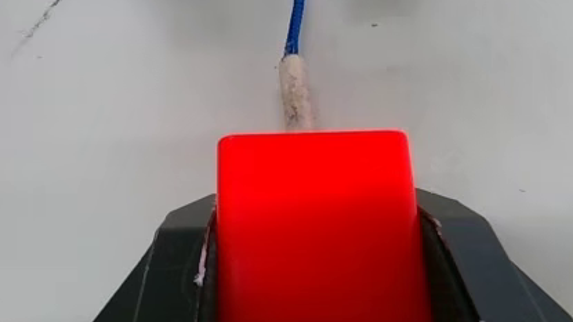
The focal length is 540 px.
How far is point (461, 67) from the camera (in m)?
0.11
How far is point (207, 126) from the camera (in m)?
0.11
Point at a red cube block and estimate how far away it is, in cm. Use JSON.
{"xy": [316, 232], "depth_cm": 7.7}
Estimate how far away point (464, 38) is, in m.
0.11
